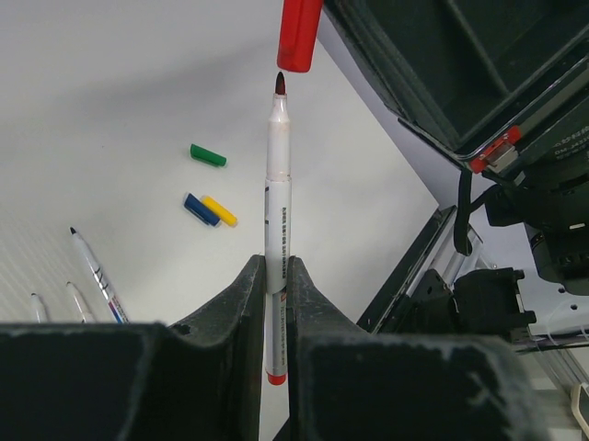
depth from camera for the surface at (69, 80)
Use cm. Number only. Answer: 35.0
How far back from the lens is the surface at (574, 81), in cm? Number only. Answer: 11.7
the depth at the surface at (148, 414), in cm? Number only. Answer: 3.7
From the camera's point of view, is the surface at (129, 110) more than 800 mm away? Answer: nope
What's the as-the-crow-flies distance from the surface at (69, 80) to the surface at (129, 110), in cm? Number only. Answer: 5.9
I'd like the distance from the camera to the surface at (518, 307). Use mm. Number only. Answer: 375
